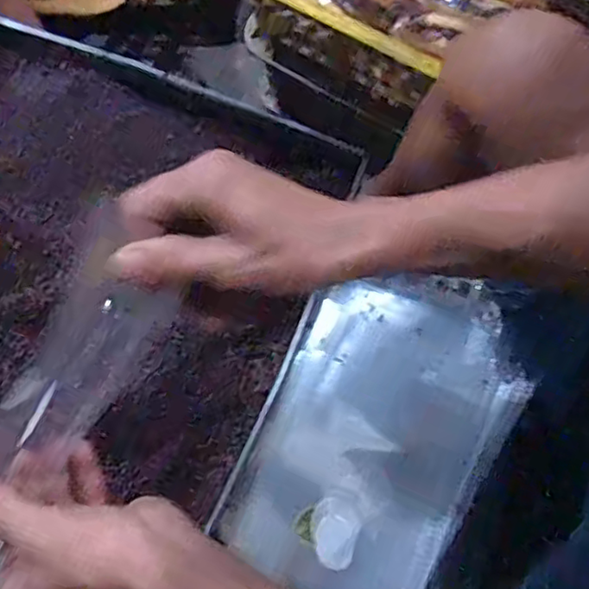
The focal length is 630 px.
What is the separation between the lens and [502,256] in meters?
0.326

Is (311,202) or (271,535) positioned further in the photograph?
(271,535)

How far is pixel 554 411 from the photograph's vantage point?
495mm

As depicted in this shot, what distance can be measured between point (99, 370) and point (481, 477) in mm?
318

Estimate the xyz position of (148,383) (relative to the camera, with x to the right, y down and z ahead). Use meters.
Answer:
(-0.122, 0.073, 0.523)

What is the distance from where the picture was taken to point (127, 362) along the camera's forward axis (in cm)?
52.4

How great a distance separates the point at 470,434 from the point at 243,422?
0.184 m

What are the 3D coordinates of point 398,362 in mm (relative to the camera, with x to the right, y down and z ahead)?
(86, 56, 516)

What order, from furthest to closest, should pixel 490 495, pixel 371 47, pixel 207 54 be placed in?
pixel 207 54 > pixel 371 47 > pixel 490 495

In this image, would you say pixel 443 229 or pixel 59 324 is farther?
pixel 59 324

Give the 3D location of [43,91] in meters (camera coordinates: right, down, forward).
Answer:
(-0.242, -0.196, 0.597)

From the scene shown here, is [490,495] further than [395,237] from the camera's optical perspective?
Yes

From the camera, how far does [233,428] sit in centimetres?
52.6

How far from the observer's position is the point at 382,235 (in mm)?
304

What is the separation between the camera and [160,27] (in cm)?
90.1

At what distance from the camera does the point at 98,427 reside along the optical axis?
0.505 metres

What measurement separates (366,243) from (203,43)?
0.728 metres

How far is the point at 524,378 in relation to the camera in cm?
50.4

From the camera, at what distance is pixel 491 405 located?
505 mm

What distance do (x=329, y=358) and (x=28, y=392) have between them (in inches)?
9.69

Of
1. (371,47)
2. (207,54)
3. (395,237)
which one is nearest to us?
(395,237)

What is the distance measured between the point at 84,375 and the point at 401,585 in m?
0.297

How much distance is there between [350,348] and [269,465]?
0.116 metres
